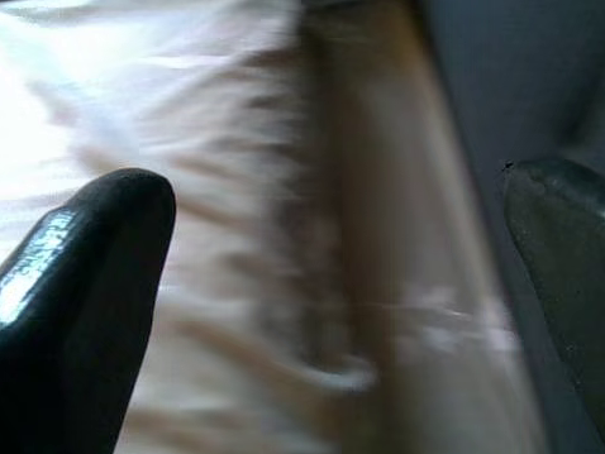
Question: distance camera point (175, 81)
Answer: 42 cm

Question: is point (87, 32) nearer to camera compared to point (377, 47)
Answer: yes

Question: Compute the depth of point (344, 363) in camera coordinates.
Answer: 30 cm

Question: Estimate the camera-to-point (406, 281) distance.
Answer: 43 cm

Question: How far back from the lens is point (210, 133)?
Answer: 37 cm

